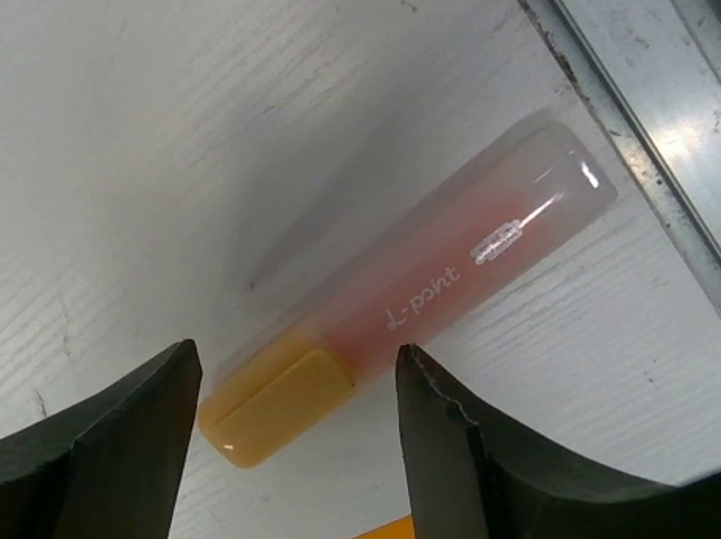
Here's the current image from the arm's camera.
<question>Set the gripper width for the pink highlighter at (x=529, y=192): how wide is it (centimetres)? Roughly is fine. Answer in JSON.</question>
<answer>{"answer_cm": 3}</answer>
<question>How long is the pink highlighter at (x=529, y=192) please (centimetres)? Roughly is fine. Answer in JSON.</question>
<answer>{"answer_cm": 12}</answer>
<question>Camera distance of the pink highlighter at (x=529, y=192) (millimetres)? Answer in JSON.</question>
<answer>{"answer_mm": 144}</answer>
